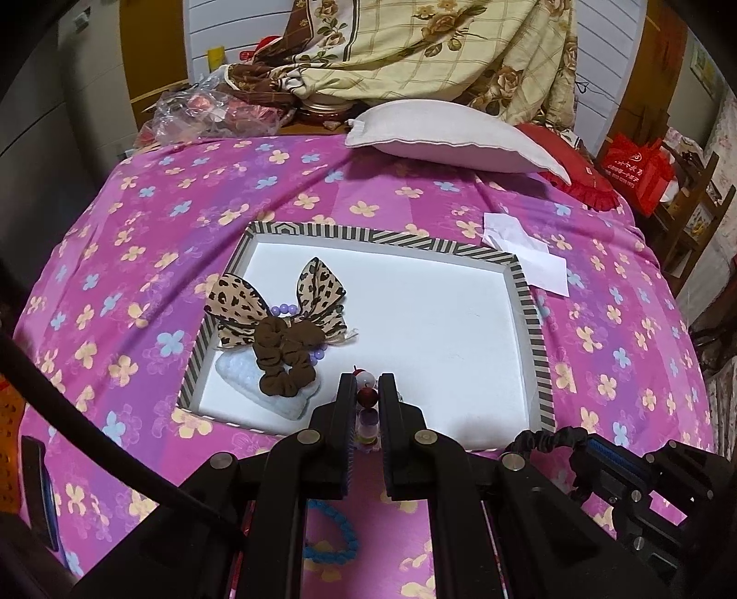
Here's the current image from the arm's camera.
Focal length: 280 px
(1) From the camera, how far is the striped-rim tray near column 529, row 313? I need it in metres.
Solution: 0.277
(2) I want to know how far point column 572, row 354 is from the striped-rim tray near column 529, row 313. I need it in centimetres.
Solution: 9.5
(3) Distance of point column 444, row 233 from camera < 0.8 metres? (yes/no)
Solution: Yes.
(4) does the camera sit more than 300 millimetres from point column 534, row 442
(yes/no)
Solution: No.
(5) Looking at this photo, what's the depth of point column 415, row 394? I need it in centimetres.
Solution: 24.9
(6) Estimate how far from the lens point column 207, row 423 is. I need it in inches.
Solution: 8.4
